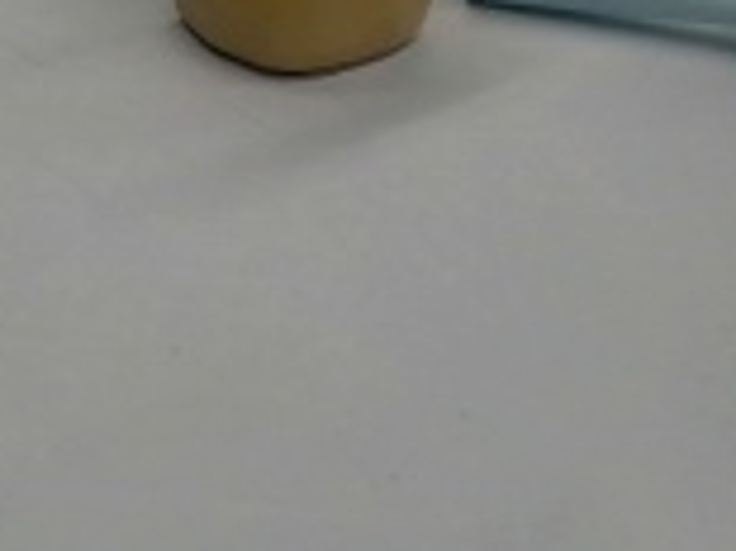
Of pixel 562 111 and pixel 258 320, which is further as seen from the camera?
pixel 562 111

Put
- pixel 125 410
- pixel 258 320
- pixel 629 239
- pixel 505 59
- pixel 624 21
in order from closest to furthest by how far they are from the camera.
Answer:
pixel 125 410 < pixel 258 320 < pixel 629 239 < pixel 505 59 < pixel 624 21

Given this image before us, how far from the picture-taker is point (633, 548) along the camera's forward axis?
184 mm

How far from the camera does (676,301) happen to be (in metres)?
0.247

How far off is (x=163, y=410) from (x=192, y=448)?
0.035 ft

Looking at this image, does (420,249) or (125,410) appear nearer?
(125,410)

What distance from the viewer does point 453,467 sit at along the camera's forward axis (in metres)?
0.191

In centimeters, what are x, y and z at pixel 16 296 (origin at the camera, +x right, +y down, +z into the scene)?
(-7.2, 0.4, 20.5)

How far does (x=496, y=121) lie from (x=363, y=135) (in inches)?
1.70

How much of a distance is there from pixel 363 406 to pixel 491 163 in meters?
0.106

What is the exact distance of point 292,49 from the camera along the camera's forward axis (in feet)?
0.972

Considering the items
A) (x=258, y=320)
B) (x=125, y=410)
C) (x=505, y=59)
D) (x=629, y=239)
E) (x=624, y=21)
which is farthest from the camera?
(x=624, y=21)

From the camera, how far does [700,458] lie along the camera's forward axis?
0.675 feet

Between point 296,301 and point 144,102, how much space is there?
91 millimetres

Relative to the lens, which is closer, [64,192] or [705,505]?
[705,505]

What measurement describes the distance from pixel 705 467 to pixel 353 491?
0.069 m

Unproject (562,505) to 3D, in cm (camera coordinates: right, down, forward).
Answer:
(3.4, 4.1, 18.9)

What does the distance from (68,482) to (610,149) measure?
0.191m

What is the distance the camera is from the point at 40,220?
227 millimetres

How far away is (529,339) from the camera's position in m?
0.225

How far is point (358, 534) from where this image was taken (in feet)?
0.572

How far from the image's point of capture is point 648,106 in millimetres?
329

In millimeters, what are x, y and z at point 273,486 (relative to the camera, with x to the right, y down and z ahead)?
(-17, 37, 179)
